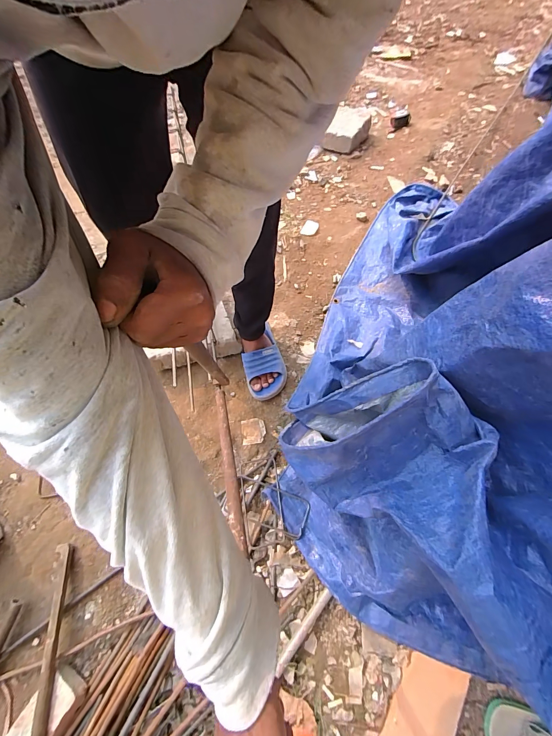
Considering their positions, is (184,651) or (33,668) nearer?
(184,651)

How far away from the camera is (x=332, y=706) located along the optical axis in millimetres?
610

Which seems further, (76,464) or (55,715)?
(55,715)

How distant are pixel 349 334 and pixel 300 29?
0.771 metres

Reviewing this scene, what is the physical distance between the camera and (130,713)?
0.597 metres

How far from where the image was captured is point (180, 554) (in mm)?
223

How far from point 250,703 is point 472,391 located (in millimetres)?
505

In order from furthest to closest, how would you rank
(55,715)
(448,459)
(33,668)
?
(33,668) > (55,715) > (448,459)

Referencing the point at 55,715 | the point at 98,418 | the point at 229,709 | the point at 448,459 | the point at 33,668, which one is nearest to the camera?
the point at 98,418

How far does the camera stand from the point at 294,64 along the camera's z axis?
0.750 ft

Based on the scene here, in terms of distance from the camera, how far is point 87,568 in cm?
70.9

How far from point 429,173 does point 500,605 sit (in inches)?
56.81

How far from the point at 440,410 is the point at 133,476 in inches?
18.15

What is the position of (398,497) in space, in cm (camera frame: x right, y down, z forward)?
(20.3, 21.5, 51.5)

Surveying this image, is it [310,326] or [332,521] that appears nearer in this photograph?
[332,521]

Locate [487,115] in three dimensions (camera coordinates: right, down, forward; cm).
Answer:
(95.0, -113.4, 139.5)

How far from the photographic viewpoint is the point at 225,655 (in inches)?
9.51

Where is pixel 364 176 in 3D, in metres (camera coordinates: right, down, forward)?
(0.366, -0.788, 1.280)

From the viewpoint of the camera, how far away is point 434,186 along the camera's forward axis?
4.002 ft

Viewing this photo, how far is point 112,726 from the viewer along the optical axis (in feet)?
1.925

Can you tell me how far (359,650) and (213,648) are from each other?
60.0 cm

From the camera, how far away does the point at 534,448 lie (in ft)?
1.790

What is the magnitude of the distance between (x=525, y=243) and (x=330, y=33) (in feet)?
2.070
